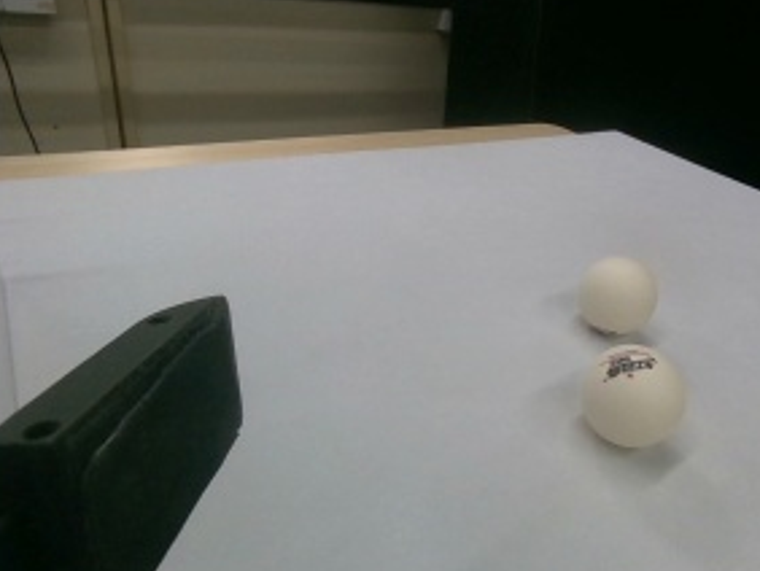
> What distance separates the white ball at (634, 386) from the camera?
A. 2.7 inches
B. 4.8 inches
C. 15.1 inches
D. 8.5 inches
D
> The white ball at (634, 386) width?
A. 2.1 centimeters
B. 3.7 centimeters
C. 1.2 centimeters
B
